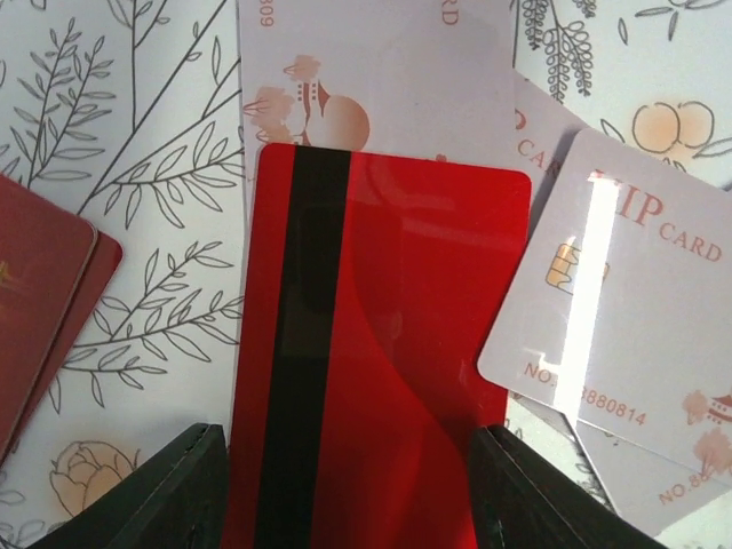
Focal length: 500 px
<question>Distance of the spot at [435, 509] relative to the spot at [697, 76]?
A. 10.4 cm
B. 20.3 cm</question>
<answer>A.</answer>
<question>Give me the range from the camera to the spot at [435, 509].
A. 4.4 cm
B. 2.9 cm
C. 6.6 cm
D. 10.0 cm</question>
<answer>D.</answer>
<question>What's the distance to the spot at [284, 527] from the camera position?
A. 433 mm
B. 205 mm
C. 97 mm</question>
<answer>C.</answer>
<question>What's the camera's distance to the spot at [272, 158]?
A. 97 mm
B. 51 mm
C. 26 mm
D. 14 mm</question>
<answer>A.</answer>
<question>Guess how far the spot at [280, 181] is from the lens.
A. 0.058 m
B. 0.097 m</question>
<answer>B.</answer>
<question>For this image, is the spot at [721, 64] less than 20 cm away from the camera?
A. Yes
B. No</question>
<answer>A.</answer>
